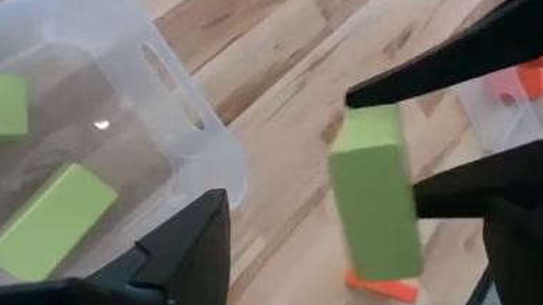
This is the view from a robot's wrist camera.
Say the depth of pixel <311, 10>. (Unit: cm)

39.6cm

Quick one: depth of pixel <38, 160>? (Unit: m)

0.295m

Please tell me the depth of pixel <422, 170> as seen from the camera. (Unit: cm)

45.5cm

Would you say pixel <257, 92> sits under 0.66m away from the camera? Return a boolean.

True

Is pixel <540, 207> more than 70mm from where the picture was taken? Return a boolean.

True

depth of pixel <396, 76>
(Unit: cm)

12.2cm

